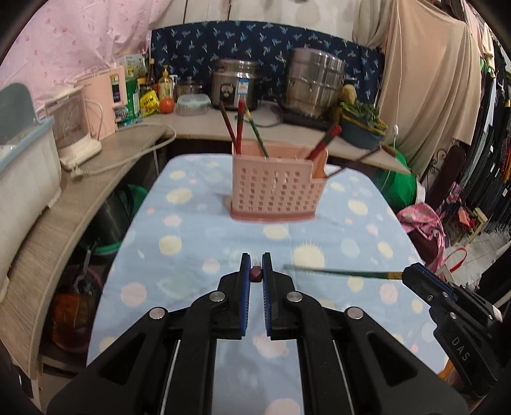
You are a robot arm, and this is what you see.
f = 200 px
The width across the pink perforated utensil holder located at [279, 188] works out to 18 cm.
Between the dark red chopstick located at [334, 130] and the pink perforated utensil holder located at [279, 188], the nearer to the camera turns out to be the dark red chopstick.
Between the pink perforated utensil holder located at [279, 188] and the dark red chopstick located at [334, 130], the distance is 14 cm.
